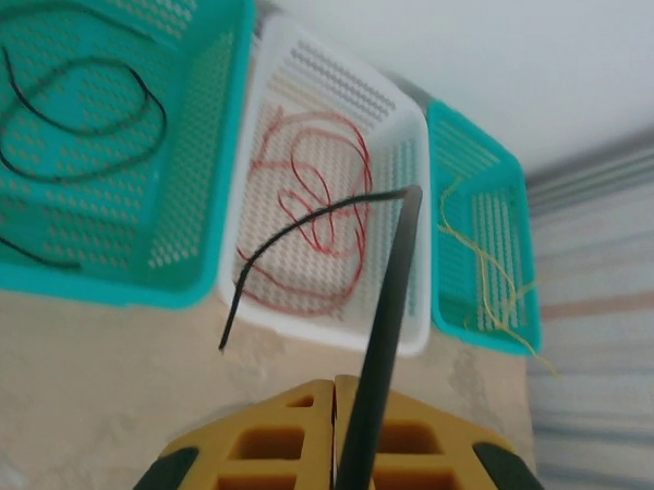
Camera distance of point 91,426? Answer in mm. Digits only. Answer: 354
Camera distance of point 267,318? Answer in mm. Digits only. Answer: 364
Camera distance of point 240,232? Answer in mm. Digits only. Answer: 480
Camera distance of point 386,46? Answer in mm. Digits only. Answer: 659
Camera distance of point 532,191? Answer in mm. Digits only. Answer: 958
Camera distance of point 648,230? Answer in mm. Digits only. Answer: 770
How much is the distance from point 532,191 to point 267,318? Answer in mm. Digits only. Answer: 810
